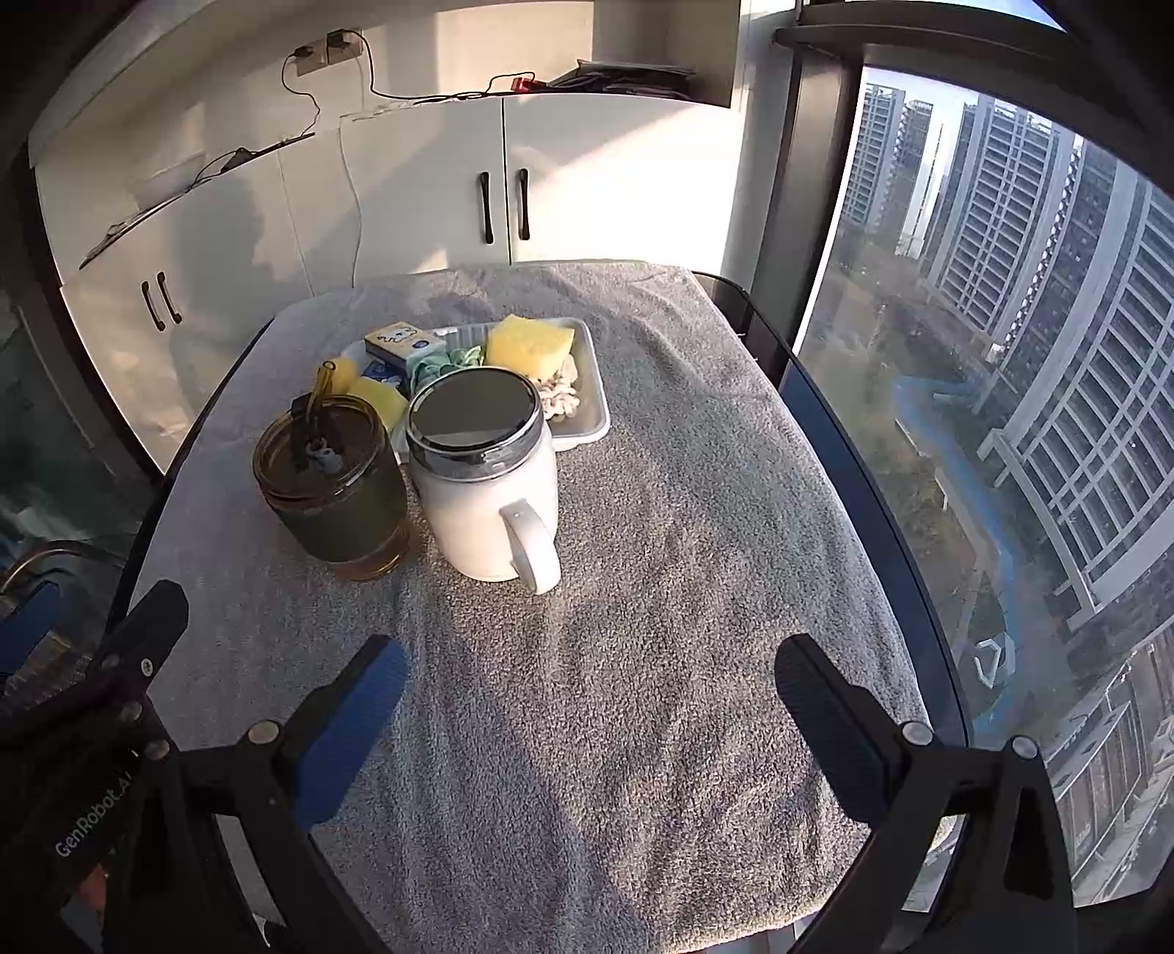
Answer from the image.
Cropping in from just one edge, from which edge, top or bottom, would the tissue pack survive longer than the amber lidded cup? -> Bottom
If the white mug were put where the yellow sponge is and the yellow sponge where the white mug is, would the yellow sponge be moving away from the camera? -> No
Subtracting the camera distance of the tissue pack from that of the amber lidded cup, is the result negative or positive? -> Negative
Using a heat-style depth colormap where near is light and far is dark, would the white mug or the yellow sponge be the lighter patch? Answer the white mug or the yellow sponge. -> The white mug
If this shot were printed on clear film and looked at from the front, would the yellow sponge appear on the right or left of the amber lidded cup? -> Right
